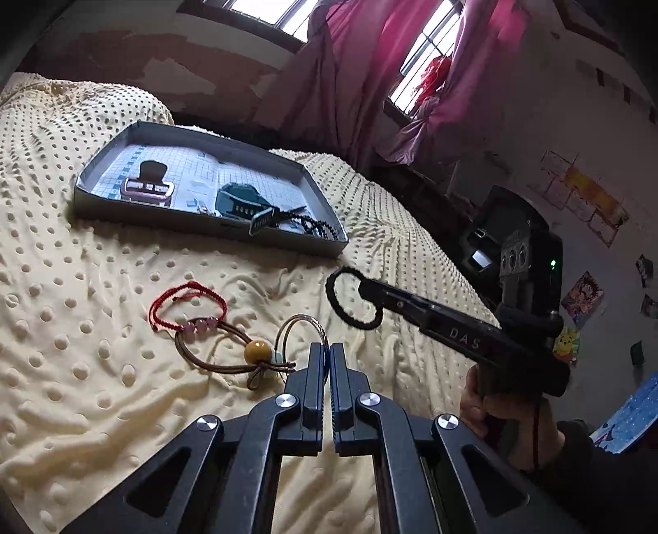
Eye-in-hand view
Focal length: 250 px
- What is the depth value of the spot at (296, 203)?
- 41.0 centimetres.
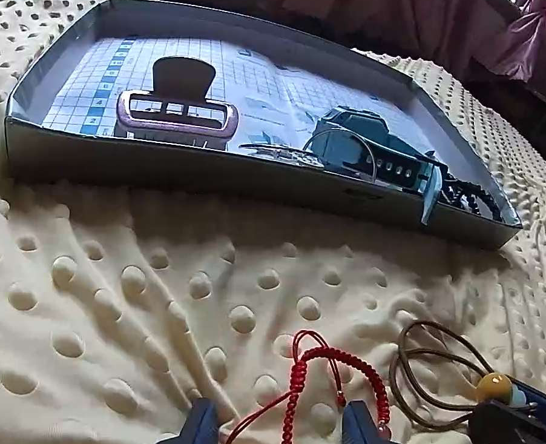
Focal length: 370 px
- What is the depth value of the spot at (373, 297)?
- 16.1 centimetres.
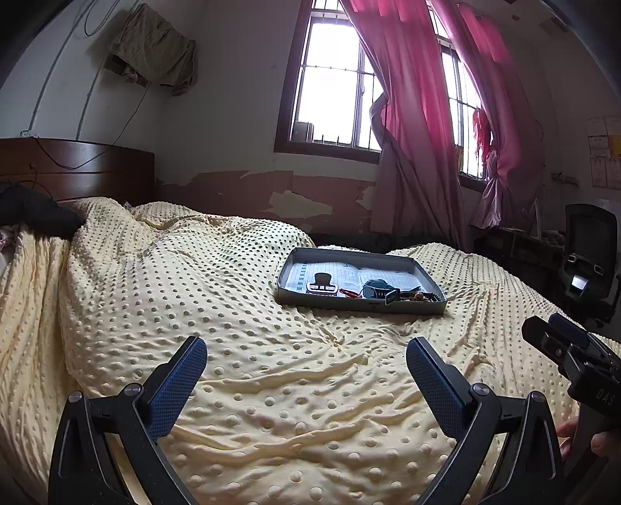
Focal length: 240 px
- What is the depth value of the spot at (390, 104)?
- 120.8 centimetres.
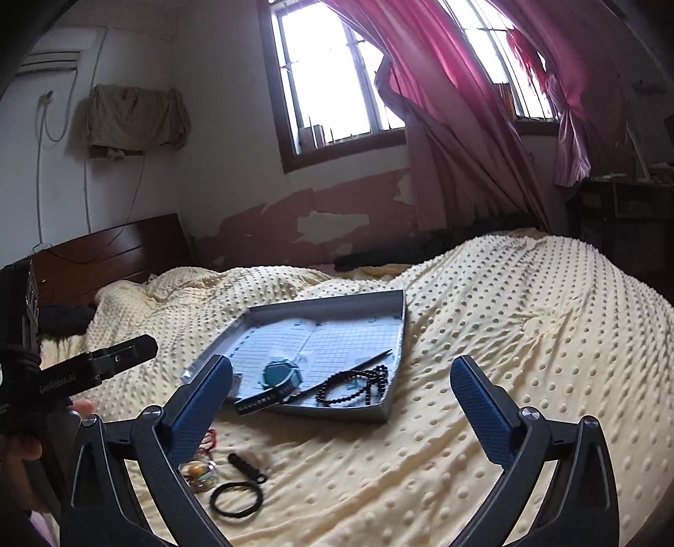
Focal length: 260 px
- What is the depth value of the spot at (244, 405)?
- 25.3 centimetres.
